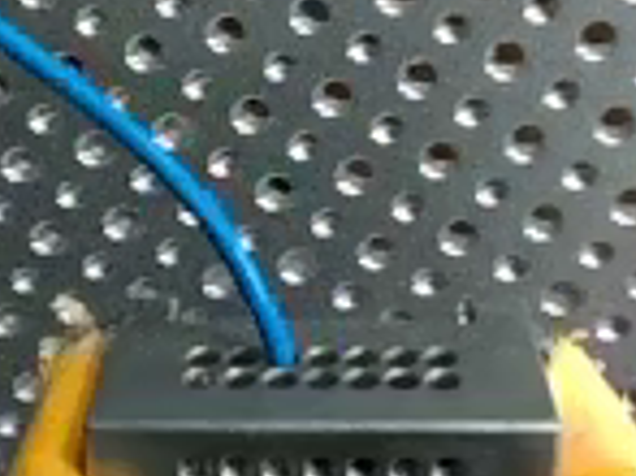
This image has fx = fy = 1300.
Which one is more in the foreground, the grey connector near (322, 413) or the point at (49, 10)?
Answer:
the grey connector near (322, 413)
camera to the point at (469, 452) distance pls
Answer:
10.9 cm
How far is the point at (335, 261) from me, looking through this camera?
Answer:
31.8 cm
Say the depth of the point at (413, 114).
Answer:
29.9 cm
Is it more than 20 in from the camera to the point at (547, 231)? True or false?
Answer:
false
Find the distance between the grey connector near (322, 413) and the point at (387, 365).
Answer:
0.9 cm
